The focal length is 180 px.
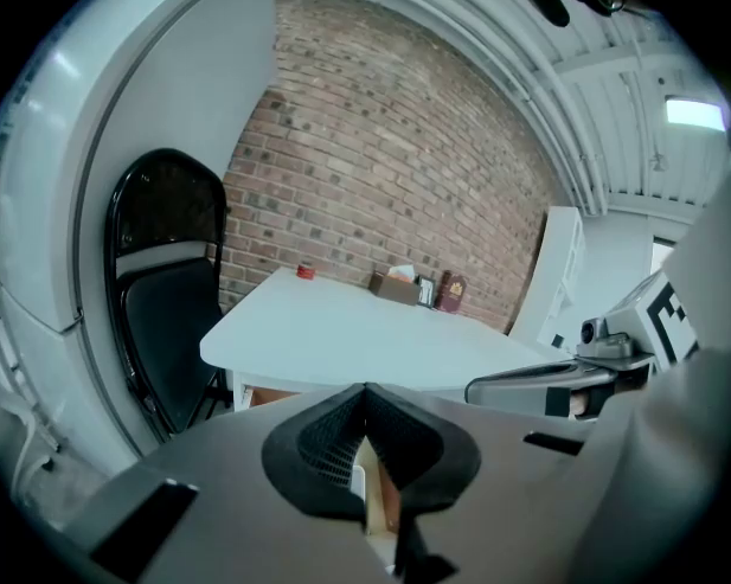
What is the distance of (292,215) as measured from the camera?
649 millimetres

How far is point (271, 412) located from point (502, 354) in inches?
27.53

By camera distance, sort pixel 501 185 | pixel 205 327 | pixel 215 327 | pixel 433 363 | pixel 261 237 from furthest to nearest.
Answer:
1. pixel 501 185
2. pixel 261 237
3. pixel 205 327
4. pixel 433 363
5. pixel 215 327

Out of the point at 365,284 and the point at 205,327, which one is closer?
the point at 205,327

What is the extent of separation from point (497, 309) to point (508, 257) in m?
0.414

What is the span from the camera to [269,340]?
0.701ft

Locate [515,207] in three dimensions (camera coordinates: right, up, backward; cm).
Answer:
(110.4, 62.0, -101.5)

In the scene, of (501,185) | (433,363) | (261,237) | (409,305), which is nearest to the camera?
(433,363)

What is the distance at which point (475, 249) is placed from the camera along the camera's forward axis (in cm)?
98.5

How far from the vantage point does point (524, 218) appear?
1.075 metres

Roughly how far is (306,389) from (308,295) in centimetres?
26.0

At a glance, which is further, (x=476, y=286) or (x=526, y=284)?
(x=526, y=284)

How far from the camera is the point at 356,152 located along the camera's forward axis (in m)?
0.642

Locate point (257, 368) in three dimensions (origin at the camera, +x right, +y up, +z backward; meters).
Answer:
(-0.110, -0.079, -0.159)

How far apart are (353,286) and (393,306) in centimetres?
21.4

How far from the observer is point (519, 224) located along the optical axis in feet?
3.512

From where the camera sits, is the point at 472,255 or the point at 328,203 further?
the point at 472,255

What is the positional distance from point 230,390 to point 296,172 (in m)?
1.015

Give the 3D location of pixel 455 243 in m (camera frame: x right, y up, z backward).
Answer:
(0.504, 0.273, -0.925)

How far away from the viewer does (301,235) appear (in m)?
0.682

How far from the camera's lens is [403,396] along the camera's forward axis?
91 millimetres

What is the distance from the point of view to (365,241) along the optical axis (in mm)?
771
